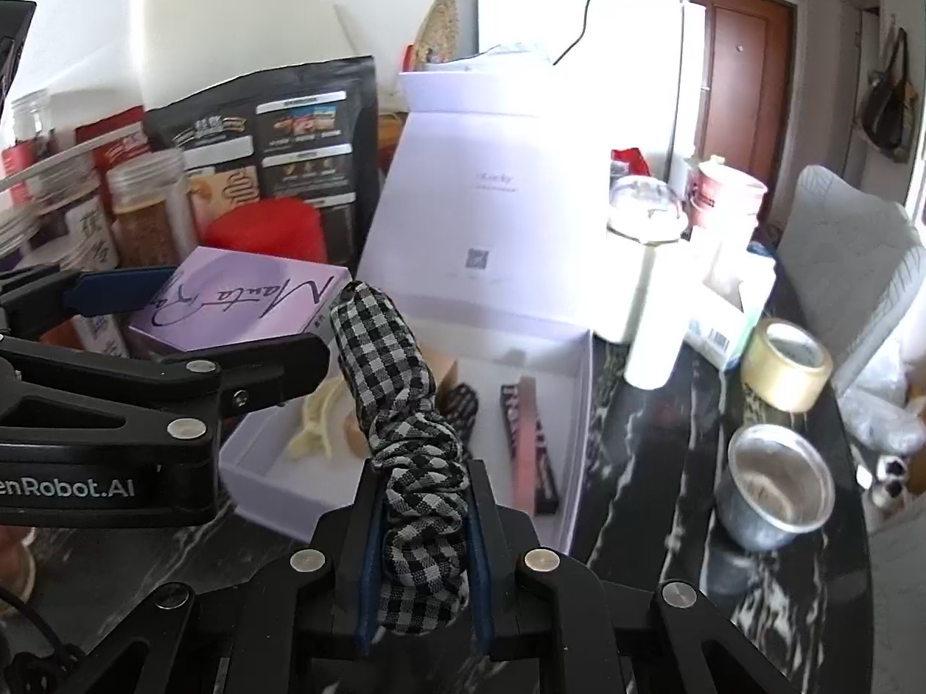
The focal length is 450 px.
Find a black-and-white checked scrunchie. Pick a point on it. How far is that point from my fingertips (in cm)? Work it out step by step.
Where the fingertips would meet: pixel (427, 478), depth ~ 12.9 cm
Black-and-white checked scrunchie: pixel (415, 447), depth ~ 10.2 cm
Ahead = object depth - fingertip depth = 10.2 - 12.9 = -2.7 cm
Right of the fingertips ~ -0.3 cm
Down from the fingertips ~ -1.5 cm
Distance = sqrt(ahead**2 + right**2 + down**2) = sqrt((-2.7)**2 + (-0.3)**2 + (-1.5)**2) = 3.1 cm
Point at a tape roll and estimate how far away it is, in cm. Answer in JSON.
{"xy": [787, 366], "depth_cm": 33.6}
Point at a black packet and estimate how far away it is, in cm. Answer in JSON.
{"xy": [309, 118], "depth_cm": 38.2}
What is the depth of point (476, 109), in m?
0.436
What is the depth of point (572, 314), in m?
0.371
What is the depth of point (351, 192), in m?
0.417
